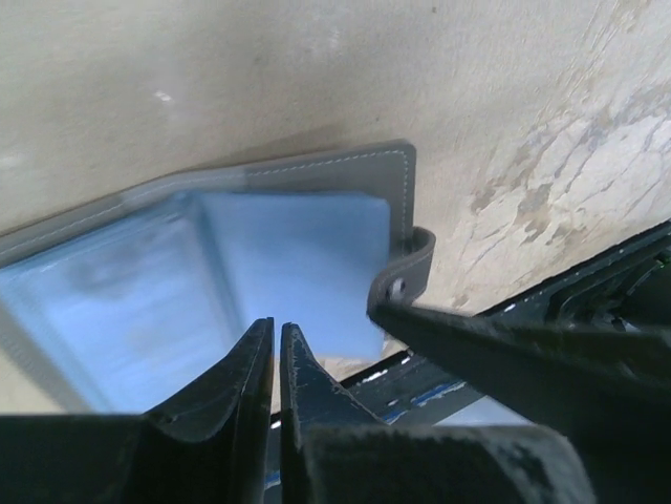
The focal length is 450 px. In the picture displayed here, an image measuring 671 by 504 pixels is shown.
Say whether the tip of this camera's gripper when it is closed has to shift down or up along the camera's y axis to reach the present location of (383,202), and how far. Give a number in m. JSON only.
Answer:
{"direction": "up", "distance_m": 0.042}

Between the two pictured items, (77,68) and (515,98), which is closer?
(77,68)

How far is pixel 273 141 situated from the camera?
16.1cm

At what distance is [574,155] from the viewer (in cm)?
26.4

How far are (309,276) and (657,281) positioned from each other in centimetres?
33.8

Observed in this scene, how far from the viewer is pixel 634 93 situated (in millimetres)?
257

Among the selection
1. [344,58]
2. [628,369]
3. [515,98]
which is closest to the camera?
[628,369]

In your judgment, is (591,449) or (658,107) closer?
(591,449)

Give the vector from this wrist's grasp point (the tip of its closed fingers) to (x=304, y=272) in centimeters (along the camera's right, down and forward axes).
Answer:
(0.8, -1.8, 2.0)

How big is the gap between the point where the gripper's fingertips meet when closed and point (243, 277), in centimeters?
3.5

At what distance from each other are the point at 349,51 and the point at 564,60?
116mm

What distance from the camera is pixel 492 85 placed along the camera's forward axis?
0.199 m

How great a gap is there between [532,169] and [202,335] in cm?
19.2

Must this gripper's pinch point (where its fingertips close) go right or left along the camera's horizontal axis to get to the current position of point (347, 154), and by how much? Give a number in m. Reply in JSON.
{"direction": "right", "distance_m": 0.023}

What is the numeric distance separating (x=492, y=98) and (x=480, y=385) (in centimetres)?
12.9

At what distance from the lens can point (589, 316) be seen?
0.397m

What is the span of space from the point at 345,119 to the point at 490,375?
10.3 cm

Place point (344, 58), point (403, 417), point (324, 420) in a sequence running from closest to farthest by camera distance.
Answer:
1. point (324, 420)
2. point (344, 58)
3. point (403, 417)

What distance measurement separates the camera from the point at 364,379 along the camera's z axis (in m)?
0.296

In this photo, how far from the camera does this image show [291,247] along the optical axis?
161 mm

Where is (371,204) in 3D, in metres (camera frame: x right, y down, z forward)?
(0.011, -0.015, 0.148)

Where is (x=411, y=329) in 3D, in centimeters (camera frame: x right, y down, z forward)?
(2.2, 2.3, 13.5)

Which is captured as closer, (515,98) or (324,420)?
(324,420)

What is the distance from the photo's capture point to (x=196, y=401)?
80mm

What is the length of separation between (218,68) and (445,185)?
0.126m

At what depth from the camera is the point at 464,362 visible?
131 mm

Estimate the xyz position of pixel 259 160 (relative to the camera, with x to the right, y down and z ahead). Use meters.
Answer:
(-0.028, -0.033, 0.163)
